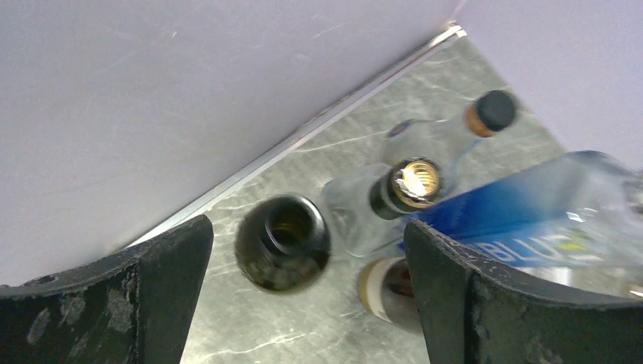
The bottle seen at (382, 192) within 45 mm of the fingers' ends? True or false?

false

